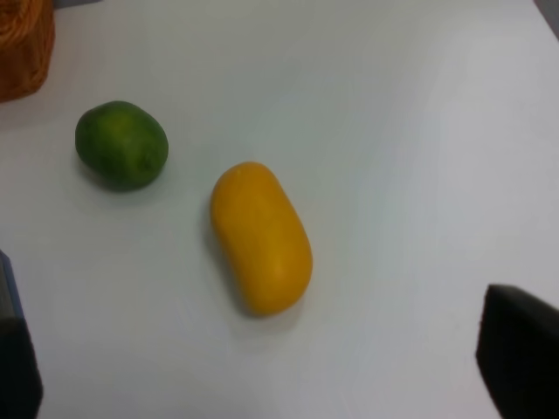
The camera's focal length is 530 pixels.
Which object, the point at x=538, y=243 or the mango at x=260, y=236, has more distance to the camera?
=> The point at x=538, y=243, it's more distant.
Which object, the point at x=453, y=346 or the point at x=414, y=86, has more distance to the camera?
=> The point at x=414, y=86, it's more distant.
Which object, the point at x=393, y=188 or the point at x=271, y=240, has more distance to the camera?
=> The point at x=393, y=188, it's more distant.
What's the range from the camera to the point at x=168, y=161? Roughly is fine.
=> Depth: 36 cm.
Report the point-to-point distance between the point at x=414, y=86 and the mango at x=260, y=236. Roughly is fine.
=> Estimated: 20 cm.
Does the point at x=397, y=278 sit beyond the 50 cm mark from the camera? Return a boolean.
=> False
